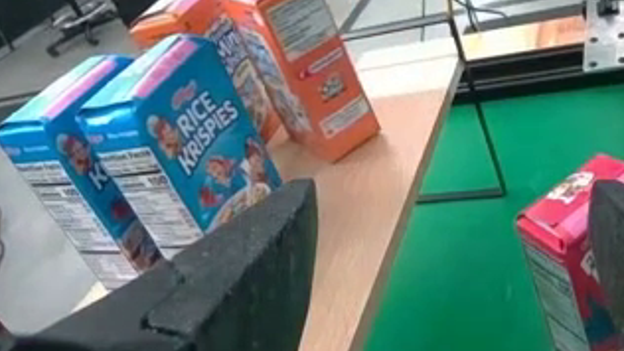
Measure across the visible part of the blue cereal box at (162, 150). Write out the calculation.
Physical size ≈ 8.0 cm
Endpoints: (115, 181), (242, 100)
Apparent size = √((242 - 115)² + (181 - 100)²) = 151 px
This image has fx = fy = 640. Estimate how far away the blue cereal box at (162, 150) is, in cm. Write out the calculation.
Depth = focal length · physical size / apparent size = 640 · 8.0 / 151 = 33.9 cm
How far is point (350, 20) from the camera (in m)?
3.449
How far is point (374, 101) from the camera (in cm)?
48.6
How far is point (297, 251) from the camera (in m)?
0.090
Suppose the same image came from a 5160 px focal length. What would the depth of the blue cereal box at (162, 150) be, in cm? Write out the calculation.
Depth = focal length · physical size / apparent size = 5160 · 8.0 / 151 = 273.4 cm
